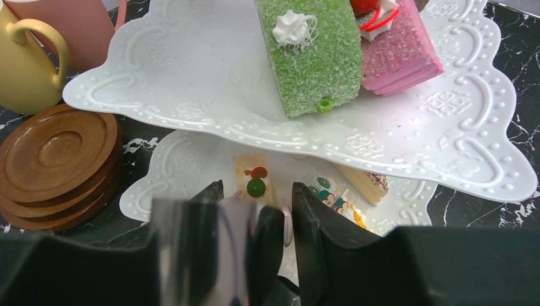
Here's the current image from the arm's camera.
Does the right half of the photo contain less or more of the pink cake at pixel (400, 62) than the left half?
[A] less
[B] more
Answer: [B]
Stitching this image onto the left end of a panorama, would the top plate at pixel (184, 78) sit nearer the stitch line than the far edge?
[A] no
[B] yes
Answer: [A]
